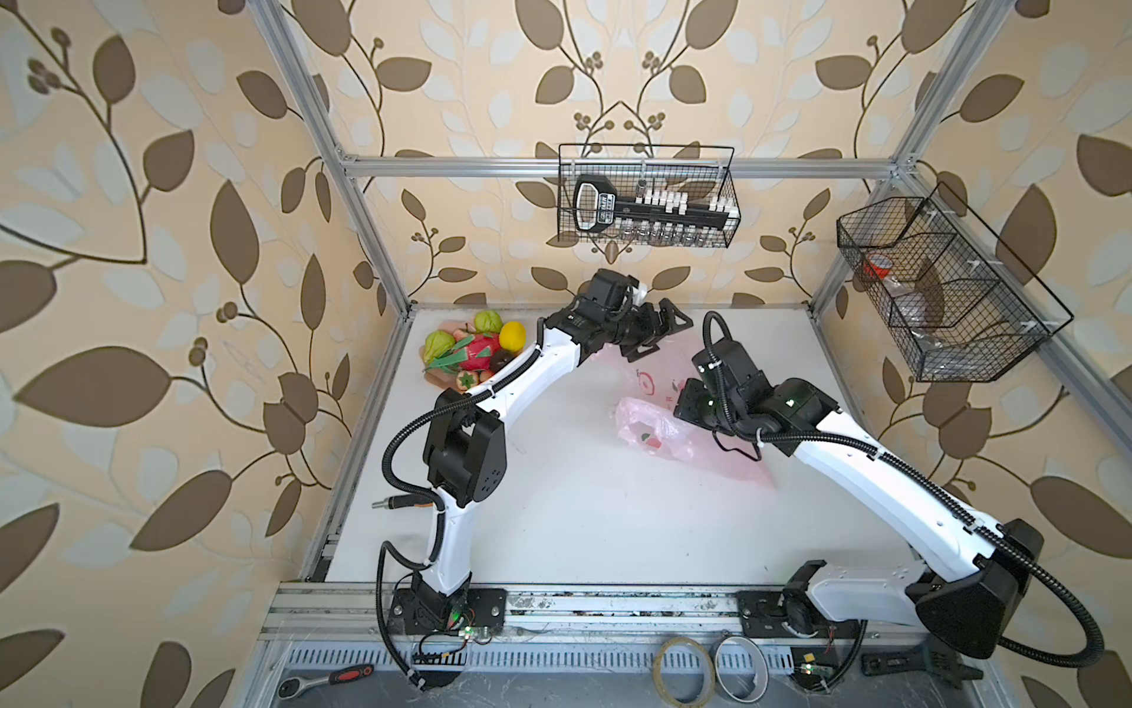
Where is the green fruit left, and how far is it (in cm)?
(437, 341), 103.9 cm
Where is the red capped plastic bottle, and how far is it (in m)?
(880, 268), 0.820 m
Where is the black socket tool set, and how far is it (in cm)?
(657, 213), 84.5 cm
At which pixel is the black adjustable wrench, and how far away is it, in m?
(939, 661), 0.701 m
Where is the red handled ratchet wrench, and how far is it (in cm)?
(289, 688), 68.3 cm
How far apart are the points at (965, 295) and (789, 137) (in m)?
0.442
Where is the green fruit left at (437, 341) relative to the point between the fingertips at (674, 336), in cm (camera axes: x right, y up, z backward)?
-52.4, -0.6, -20.3
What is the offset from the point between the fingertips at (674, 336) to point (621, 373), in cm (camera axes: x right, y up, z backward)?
-9.0, -8.0, -15.7
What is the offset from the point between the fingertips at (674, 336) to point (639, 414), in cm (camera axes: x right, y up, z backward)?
-8.6, -13.0, 13.7
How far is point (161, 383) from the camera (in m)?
0.572
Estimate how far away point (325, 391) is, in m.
0.927
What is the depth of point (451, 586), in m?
0.637
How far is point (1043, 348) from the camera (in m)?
0.620
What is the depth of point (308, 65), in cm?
80.5
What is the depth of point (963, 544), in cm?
40.2
